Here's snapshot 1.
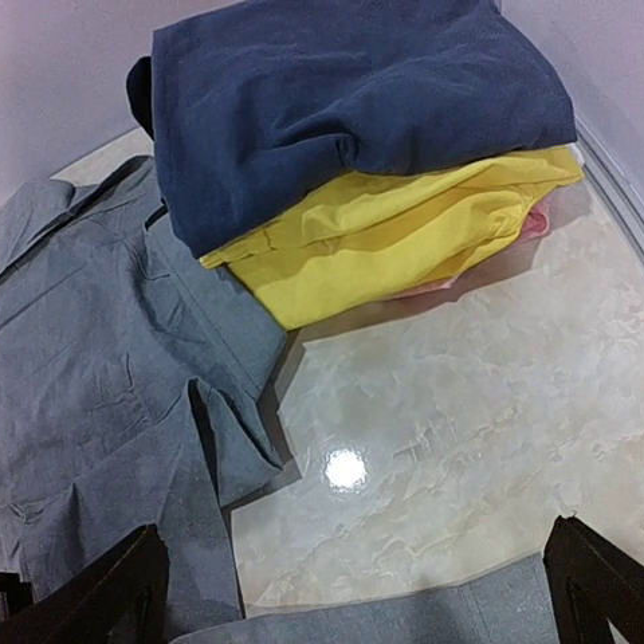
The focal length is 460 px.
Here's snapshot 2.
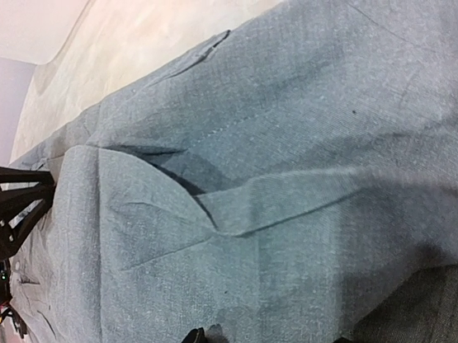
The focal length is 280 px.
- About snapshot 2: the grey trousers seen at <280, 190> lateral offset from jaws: right: 0.3 inches
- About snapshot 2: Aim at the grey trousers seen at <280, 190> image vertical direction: up
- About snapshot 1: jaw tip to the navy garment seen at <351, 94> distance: 10.0 inches
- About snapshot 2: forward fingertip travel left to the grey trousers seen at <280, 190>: 1.2 inches
